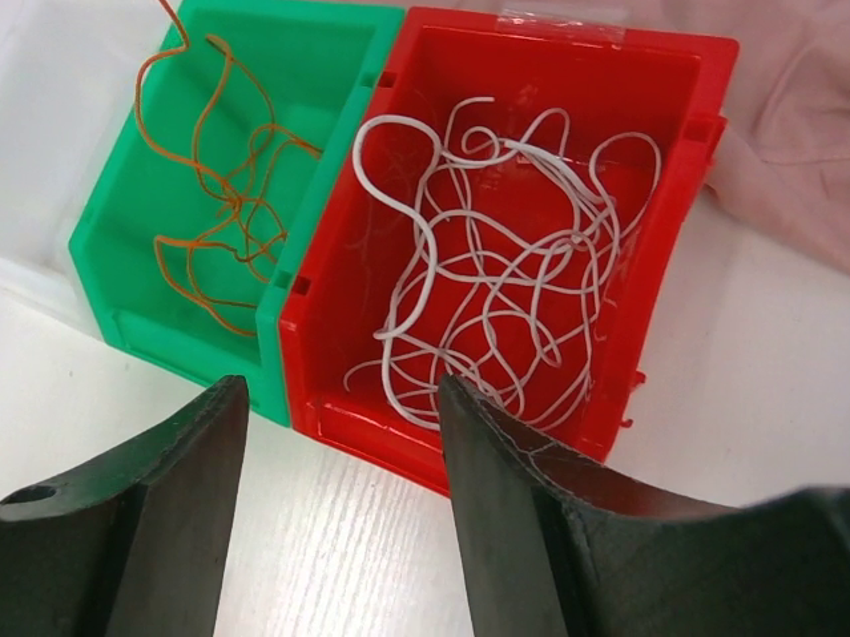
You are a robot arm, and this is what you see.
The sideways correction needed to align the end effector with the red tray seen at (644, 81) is 109 mm to the right.
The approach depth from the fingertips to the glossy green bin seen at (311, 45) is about 188 mm.
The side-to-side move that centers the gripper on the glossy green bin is 14 mm to the left.
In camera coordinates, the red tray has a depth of 206 mm.
